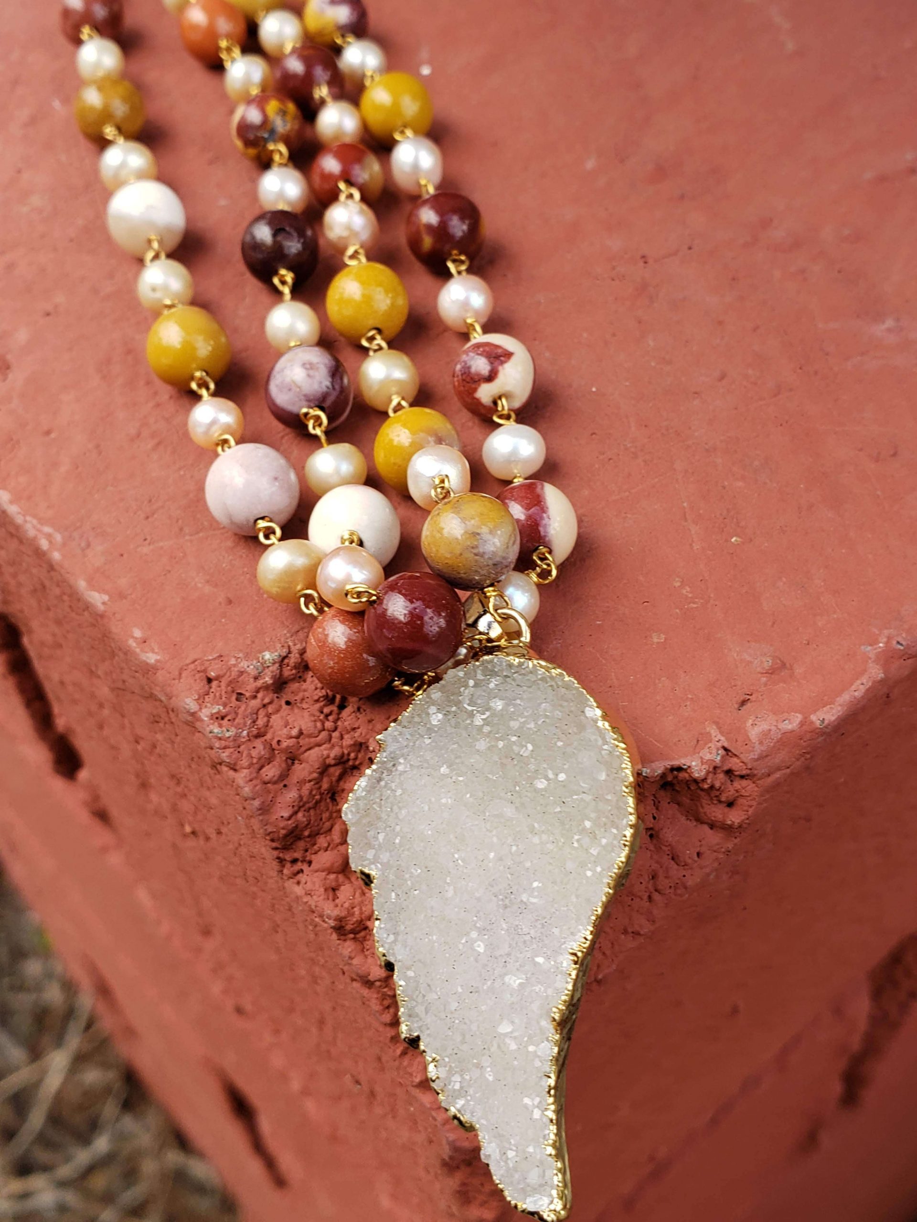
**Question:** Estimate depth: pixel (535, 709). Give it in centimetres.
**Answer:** approximately 17 cm

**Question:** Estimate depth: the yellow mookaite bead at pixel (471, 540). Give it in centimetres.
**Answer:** approximately 17 cm

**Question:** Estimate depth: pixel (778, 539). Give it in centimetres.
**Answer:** approximately 18 cm

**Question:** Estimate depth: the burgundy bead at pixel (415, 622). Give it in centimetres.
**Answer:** approximately 17 cm

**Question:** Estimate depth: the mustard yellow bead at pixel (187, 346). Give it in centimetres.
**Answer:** approximately 19 cm

